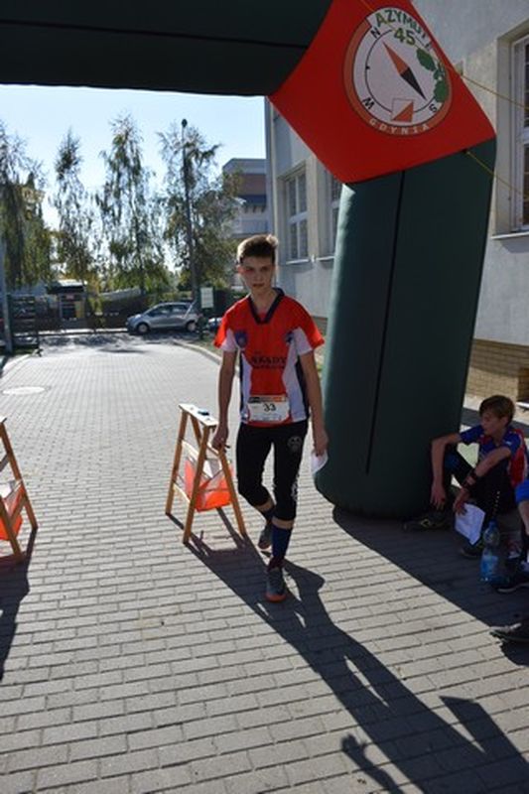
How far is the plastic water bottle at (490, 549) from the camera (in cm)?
392.0
